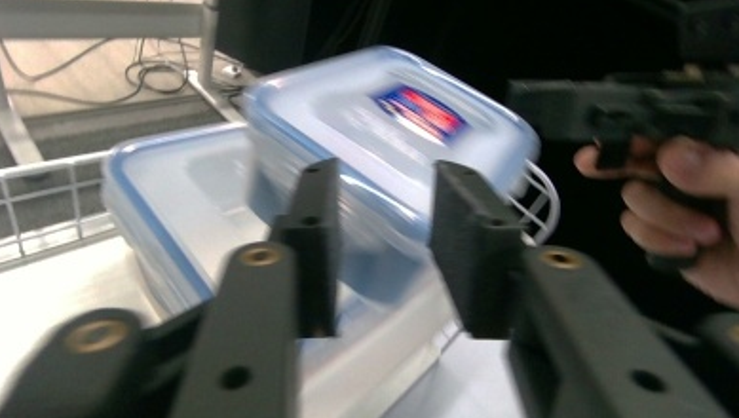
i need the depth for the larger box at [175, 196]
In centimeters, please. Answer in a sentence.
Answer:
The larger box at [175, 196] sits 16.8 cm from the camera.
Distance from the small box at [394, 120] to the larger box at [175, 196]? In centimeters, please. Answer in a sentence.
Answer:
The larger box at [175, 196] and the small box at [394, 120] are 10.0 cm apart.
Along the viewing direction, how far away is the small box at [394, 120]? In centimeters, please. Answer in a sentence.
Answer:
The camera is separated from the small box at [394, 120] by 18.8 cm.
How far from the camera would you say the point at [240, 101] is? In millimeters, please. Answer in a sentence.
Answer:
Seen from the camera, the point at [240, 101] lies at a depth of 1867 mm.
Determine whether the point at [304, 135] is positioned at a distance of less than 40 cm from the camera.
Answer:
yep
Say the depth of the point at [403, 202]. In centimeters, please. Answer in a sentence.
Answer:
The point at [403, 202] is at a depth of 15.0 cm.
